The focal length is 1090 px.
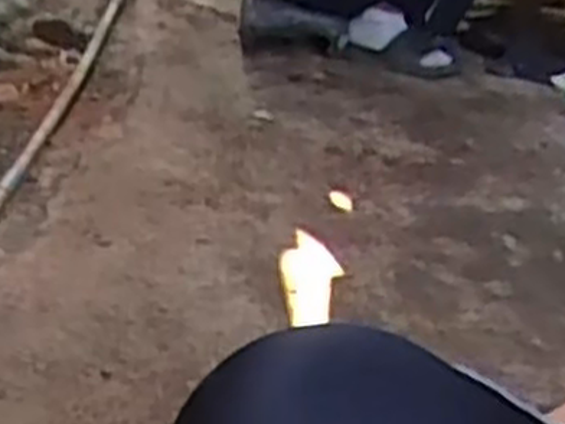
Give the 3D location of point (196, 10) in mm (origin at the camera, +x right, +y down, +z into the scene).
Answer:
(-175, -406, 2230)

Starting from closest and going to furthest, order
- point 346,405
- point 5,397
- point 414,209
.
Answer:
1. point 346,405
2. point 5,397
3. point 414,209

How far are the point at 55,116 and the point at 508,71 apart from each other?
0.822 meters

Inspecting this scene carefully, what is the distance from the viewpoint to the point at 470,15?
2.087 m

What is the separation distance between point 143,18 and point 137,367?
1.128 m

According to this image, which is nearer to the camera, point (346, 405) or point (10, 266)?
point (346, 405)

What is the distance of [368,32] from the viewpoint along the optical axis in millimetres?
1962

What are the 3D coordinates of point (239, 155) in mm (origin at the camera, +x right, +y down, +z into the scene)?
(-65, -85, 1651)

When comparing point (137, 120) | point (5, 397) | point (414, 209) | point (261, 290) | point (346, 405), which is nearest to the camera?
point (346, 405)

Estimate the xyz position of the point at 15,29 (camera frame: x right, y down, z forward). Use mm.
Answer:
(-478, -325, 1943)

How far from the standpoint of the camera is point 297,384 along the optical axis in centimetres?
44.0

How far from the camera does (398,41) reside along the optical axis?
1995mm

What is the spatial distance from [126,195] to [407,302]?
43.9 cm

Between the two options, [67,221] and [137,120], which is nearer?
[67,221]

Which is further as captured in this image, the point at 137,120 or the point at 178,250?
the point at 137,120

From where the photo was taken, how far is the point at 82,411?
3.665ft

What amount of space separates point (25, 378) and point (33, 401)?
0.118 feet

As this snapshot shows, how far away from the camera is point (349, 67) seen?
1947 millimetres

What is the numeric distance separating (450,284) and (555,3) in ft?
3.481

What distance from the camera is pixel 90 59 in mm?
1922

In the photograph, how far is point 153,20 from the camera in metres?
2.156

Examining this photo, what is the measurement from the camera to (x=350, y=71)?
1938 mm

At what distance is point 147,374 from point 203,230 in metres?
0.309
